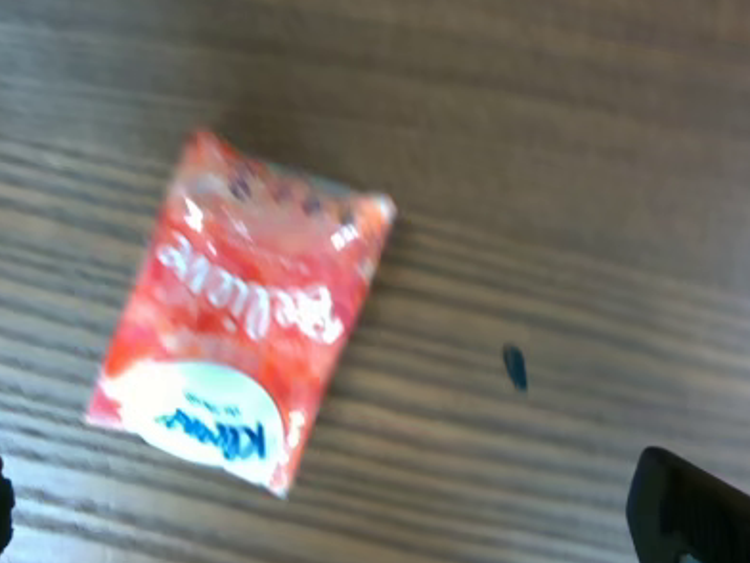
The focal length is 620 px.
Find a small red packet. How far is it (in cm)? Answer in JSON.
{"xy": [266, 244], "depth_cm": 13.6}
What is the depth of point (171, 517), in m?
0.171
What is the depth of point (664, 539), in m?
0.085
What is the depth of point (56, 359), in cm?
16.7
